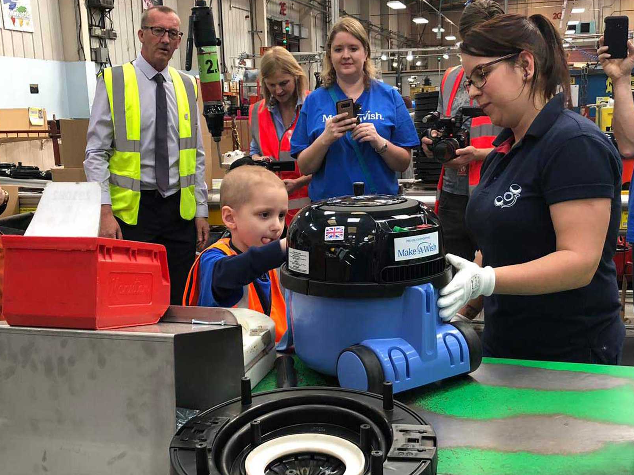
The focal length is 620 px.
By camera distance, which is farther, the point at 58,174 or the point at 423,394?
the point at 58,174

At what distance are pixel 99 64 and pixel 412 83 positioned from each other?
148 inches

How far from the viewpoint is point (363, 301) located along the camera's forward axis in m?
0.98

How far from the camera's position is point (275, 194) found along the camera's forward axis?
1.55 meters

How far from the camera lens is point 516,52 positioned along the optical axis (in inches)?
49.4

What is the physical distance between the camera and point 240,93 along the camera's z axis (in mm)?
7287

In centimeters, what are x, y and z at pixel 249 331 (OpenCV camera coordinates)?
(-12, 17, 110)

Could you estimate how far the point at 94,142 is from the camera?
2.57 m

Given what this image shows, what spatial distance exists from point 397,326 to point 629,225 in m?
1.51

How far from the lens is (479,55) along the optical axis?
1283mm

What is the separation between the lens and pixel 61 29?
6.63 m

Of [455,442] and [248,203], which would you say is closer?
[455,442]

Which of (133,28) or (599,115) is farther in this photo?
(133,28)

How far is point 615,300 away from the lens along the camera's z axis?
128 cm

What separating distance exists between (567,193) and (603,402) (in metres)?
0.38

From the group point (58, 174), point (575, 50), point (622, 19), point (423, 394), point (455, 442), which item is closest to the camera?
point (455, 442)

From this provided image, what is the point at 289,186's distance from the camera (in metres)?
2.75

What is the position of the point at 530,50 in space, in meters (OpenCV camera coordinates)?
(0.44, -0.38, 1.26)

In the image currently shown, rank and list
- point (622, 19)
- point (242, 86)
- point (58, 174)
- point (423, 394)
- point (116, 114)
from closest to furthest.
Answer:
1. point (423, 394)
2. point (622, 19)
3. point (116, 114)
4. point (58, 174)
5. point (242, 86)

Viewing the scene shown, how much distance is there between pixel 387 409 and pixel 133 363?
0.31m

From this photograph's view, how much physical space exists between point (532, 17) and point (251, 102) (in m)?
5.51

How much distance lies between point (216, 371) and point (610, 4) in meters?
19.3

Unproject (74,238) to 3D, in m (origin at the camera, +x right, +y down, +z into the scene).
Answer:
(-0.29, 0.00, 0.73)
